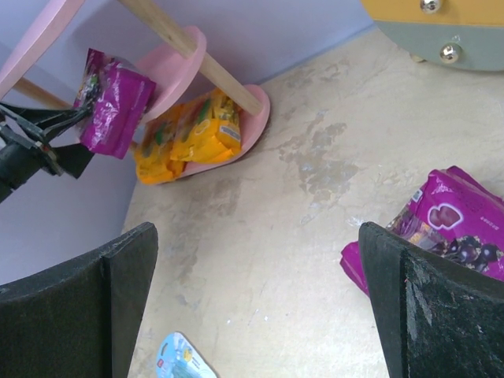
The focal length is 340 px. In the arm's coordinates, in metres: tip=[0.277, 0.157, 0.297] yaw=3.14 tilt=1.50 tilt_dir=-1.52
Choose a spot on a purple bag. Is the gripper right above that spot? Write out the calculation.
Purple bag: pixel (455, 220)
Spot straight below the gripper: (443, 333)
Offset right in the picture ≈ 0.053 m
Offset up in the picture ≈ 0.073 m
Picture right, in the arm's axes = (cos(yaw), sin(yaw)) = (cos(3.14), sin(3.14)) = (-1.000, 0.002)
Picture up, in the arm's axes = (-sin(yaw), cos(yaw)) = (-0.002, -1.000)
Move = offset right · picture right + offset up · picture up = 0.053 · (-1.000, 0.002) + 0.073 · (-0.002, -1.000) = (-0.053, -0.073) m
Target = tip + move = (0.277, 0.157) + (-0.053, -0.073) = (0.224, 0.084) m
Length of the move = √((-0.053)² + (-0.073)²) = 0.090 m
Lined up (within 0.02 m)? 0.090 ≥ 0.02, so no
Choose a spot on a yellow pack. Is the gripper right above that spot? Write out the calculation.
Yellow pack: pixel (207, 141)
Spot straight below the gripper: (443, 333)
Offset right in the picture ≈ -0.257 m
Offset up in the picture ≈ 0.322 m
Picture right, in the arm's axes = (cos(yaw), sin(yaw)) = (cos(3.14), sin(3.14)) = (-1.000, 0.002)
Picture up, in the arm's axes = (-sin(yaw), cos(yaw)) = (-0.002, -1.000)
Move = offset right · picture right + offset up · picture up = -0.257 · (-1.000, 0.002) + 0.322 · (-0.002, -1.000) = (0.256, -0.323) m
Target = tip + move = (0.277, 0.157) + (0.256, -0.323) = (0.533, -0.166) m
Length of the move = √(0.256² + (-0.323)²) = 0.412 m
Lined up (within 0.02 m)? 0.412 ≥ 0.02, so no
